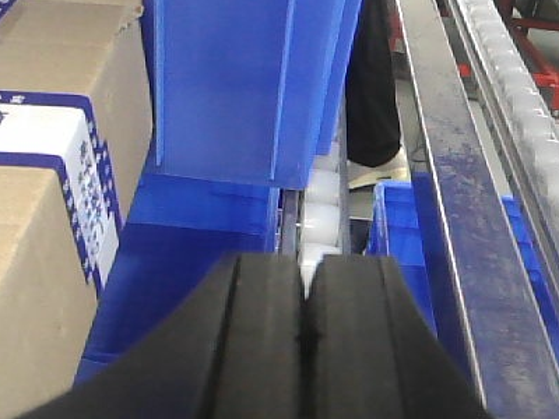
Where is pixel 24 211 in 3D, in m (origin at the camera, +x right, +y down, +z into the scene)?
(-0.087, 0.000, 0.238)

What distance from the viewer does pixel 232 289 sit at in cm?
10.6

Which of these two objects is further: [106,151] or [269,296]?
[106,151]

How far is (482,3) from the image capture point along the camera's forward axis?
74.0 centimetres

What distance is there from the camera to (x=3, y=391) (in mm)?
227

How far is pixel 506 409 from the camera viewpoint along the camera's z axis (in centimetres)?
29.0

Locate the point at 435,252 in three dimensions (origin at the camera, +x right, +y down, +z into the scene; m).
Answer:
(0.086, 0.023, 0.384)

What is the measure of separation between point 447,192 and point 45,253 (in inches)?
9.44

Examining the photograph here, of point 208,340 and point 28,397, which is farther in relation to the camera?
point 28,397

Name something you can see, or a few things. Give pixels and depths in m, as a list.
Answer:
- large blue bin (241,17): 0.344 m

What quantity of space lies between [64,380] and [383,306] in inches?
8.59

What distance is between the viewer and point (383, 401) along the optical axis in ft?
0.267

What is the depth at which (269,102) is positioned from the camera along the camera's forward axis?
377mm

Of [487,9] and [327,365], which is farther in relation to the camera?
[487,9]

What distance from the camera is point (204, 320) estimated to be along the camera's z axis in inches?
3.78

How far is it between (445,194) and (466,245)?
0.046m

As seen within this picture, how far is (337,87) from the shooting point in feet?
1.281

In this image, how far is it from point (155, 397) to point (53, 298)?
200 mm
